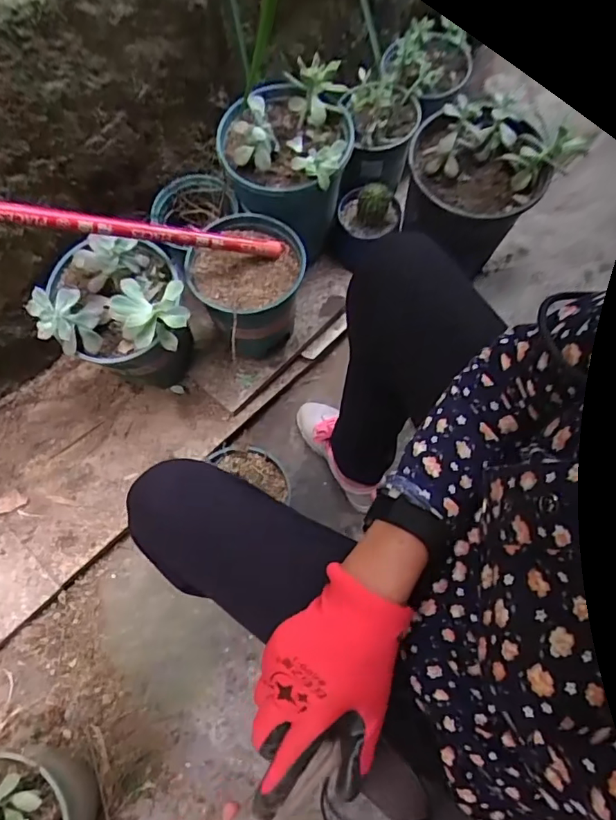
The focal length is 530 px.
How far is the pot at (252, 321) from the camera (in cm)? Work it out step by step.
Opposite edges: (247, 213), (247, 359)
Real span: about 23.7 cm
Apparent span = 359 - 213 = 146 px
Distance from the camera = focal length * real span / apparent span = 530 * 23.7 / 146 = 86.0 cm
